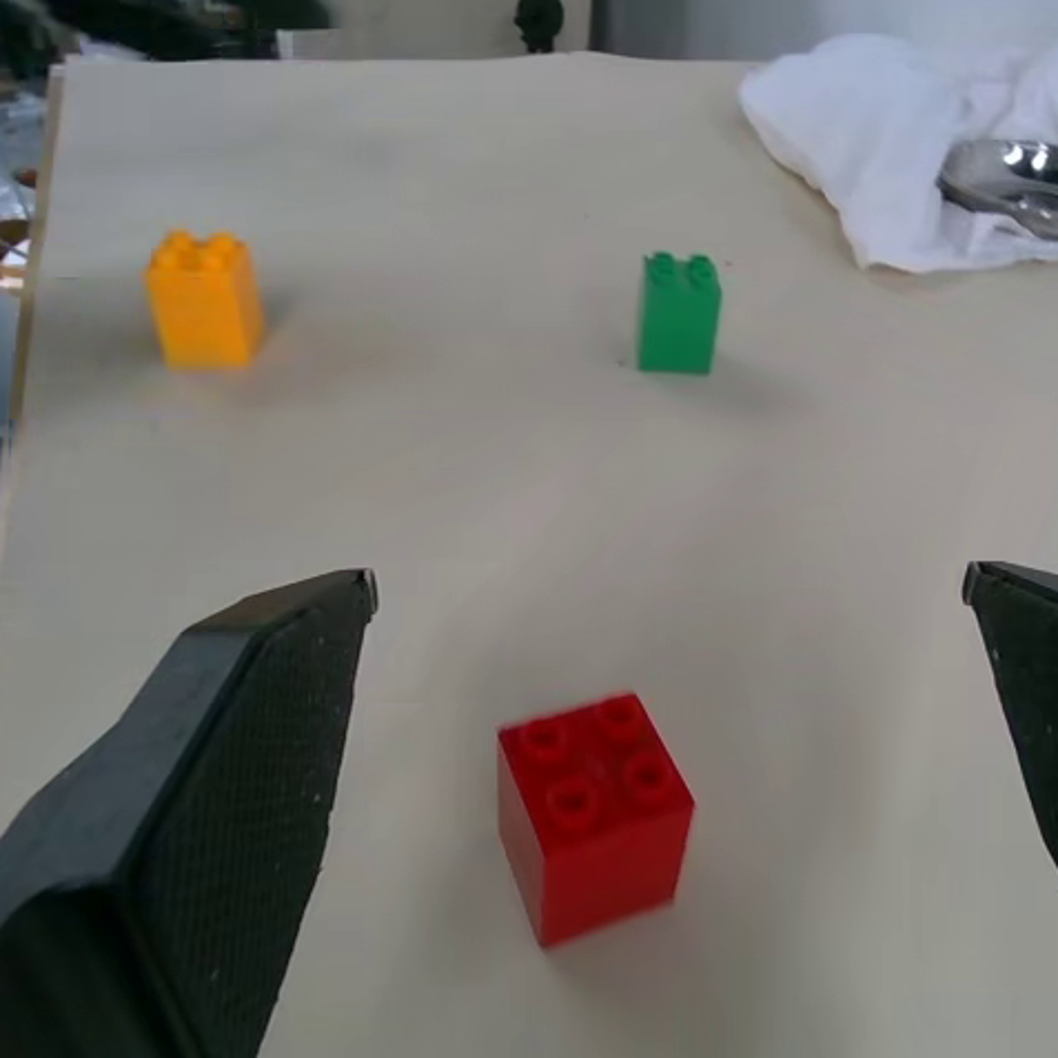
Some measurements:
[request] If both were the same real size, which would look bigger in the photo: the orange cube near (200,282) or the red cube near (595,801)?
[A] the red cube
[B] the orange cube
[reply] A
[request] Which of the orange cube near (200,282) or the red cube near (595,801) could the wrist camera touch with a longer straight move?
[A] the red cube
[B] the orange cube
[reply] B
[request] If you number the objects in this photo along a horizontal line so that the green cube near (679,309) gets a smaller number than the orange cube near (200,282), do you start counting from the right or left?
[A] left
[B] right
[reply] B
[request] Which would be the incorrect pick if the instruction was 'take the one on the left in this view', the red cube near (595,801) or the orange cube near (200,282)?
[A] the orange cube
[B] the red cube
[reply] B
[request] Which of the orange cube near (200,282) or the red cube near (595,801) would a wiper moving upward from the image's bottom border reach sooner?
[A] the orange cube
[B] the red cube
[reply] B
